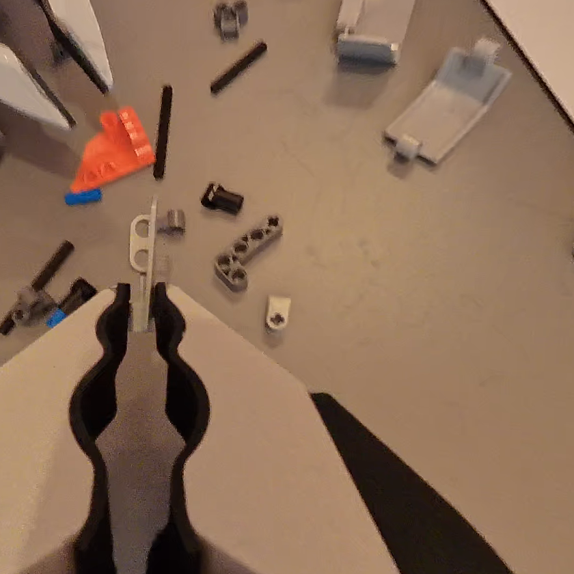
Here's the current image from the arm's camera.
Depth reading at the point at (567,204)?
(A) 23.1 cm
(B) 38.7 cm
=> A
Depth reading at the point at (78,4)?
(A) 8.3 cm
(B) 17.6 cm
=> B
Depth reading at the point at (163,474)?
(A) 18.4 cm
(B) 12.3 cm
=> A
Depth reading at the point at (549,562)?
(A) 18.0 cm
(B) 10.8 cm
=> A
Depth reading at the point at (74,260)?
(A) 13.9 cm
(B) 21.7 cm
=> B
